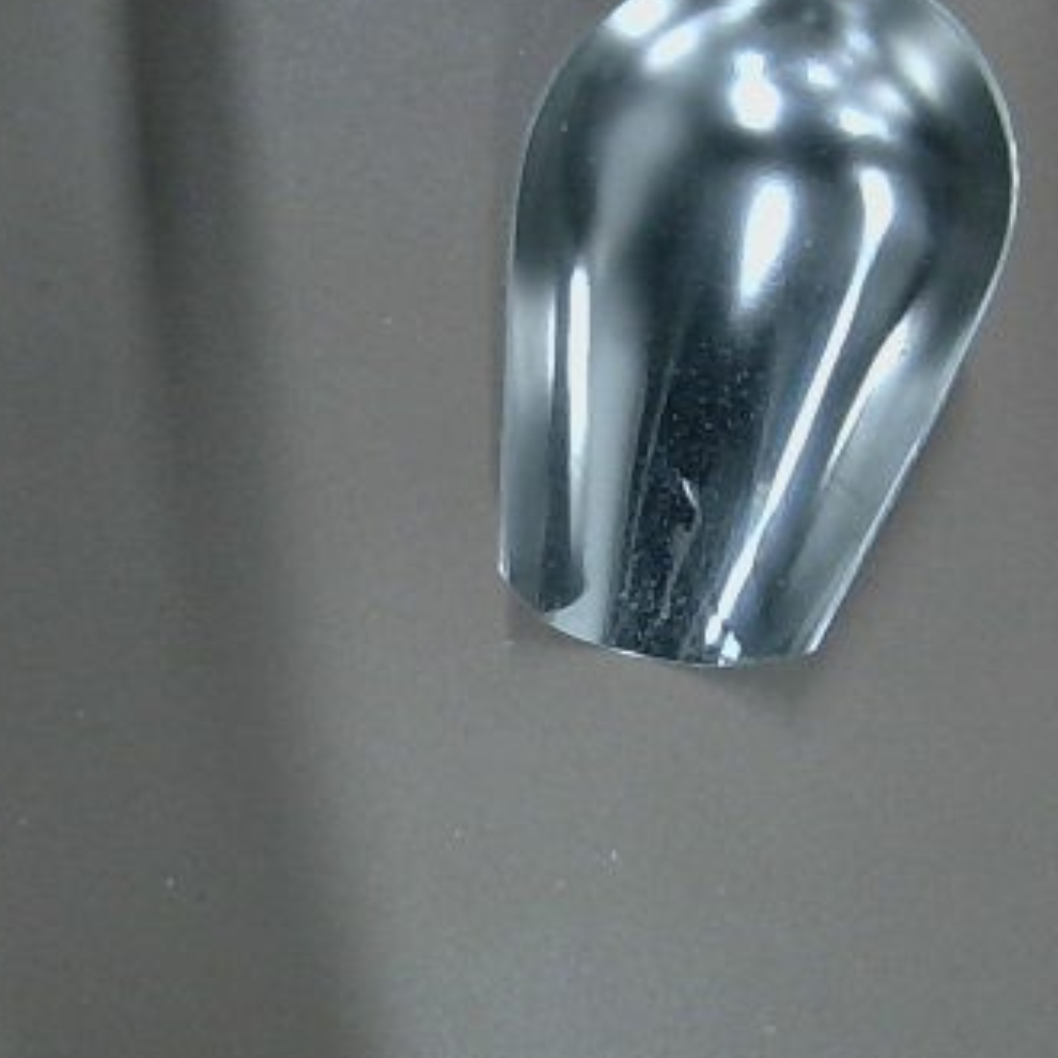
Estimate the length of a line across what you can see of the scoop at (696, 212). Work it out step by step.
Actual size ~ 9.8 cm
Edges: (524, 178), (995, 272)
Apparent size = sqrt((995 - 524)**2 + (272 - 178)**2) = 480 px
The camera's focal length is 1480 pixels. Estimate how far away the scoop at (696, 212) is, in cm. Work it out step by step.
Depth = focal length * actual size / apparent size = 1480 * 9.8 / 480 = 30.2 cm
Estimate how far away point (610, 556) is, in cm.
32.1
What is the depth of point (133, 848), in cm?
34.0
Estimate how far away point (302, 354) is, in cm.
33.2
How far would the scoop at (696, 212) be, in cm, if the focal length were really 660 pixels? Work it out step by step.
Depth = focal length * actual size / apparent size = 660 * 9.8 / 480 = 13.5 cm
